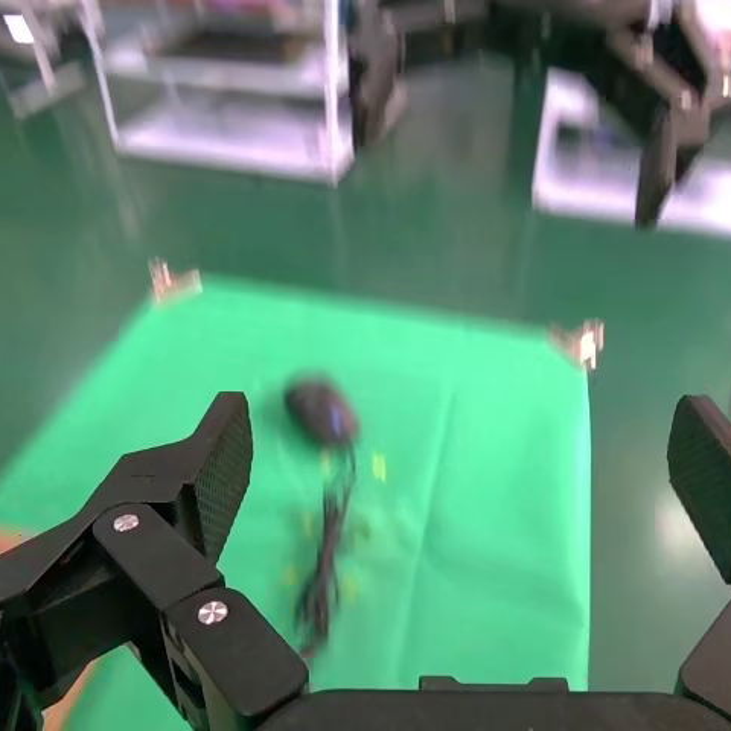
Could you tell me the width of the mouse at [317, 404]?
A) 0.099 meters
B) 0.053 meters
B
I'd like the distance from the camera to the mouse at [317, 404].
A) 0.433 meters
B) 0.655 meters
B
